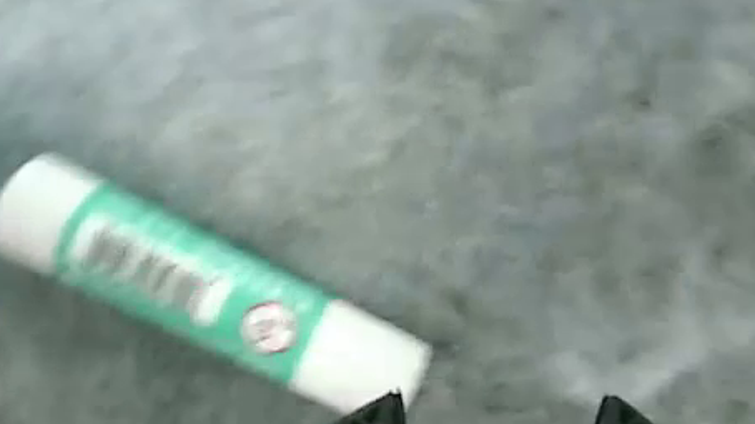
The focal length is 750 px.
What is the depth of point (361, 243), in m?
0.156
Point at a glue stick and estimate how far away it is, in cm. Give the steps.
Position in the image: (200, 296)
Endpoints: (184, 337), (231, 245)
Size in the image = √((231 − 184)² + (337 − 245)²) = 103 px
True size ≈ 2.0 cm
Distance = focal length × true size / size in the image = 750 × 2.0 / 103 = 14.6 cm
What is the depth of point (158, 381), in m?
0.158
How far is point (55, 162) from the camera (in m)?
0.145
